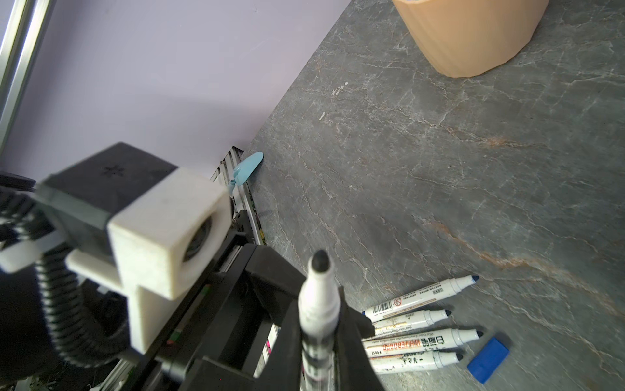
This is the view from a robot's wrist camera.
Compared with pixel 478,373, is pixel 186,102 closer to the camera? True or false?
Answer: false
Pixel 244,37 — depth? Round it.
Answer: 0.47 metres from the camera.
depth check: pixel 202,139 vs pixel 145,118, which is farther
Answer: Pixel 202,139 is deeper.
